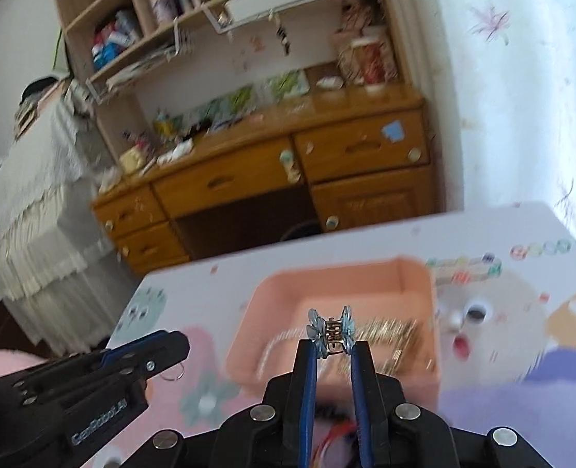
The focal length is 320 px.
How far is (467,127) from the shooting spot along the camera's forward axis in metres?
0.403

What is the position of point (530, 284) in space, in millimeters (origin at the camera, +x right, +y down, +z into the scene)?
(249, 46, 255)

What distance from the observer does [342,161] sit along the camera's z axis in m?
0.825

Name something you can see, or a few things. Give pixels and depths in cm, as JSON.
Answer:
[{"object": "pink tray", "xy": [416, 271], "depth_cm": 28.3}, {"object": "blue flower hair clip", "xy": [331, 326], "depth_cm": 12.9}]

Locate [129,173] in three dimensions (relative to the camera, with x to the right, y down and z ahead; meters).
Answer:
(-0.627, -0.250, 1.124)

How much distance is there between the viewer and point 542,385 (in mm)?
173

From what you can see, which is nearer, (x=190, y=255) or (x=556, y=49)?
(x=556, y=49)

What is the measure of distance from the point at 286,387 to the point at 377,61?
3.195ft

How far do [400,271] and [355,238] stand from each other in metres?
0.127

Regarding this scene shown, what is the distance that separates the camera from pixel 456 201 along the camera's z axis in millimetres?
628

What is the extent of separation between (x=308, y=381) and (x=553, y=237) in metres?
0.379

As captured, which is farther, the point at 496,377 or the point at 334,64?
the point at 334,64

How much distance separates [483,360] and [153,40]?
1298mm

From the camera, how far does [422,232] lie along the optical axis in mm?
384

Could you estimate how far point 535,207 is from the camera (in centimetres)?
34.4

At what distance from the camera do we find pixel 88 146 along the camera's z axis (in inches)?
45.45

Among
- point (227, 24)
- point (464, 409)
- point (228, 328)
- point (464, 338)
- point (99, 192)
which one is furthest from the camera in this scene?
point (99, 192)

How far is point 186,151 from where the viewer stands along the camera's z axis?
38.40 inches
